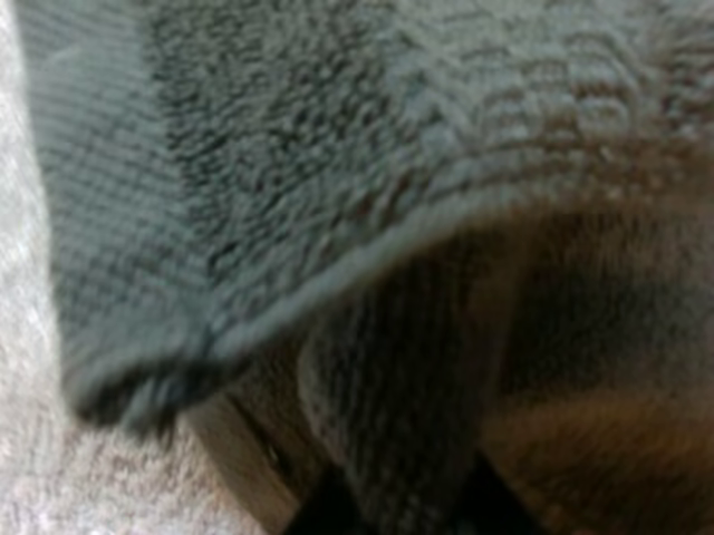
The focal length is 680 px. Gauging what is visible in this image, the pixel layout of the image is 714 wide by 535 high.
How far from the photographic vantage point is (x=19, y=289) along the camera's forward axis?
16.2 cm

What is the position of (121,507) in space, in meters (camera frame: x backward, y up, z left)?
(-0.159, -0.053, 0.057)

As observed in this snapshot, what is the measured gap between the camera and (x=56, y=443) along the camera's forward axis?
0.541ft

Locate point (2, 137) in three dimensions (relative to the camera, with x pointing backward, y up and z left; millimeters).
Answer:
(-163, 33, 86)

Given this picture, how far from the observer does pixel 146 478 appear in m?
0.16

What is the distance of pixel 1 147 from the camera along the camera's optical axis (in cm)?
16.2

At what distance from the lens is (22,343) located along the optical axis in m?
0.16

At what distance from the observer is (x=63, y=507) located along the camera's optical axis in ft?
0.54

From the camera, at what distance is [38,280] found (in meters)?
0.16

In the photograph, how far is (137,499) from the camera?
15.7 centimetres

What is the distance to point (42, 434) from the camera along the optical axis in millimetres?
165
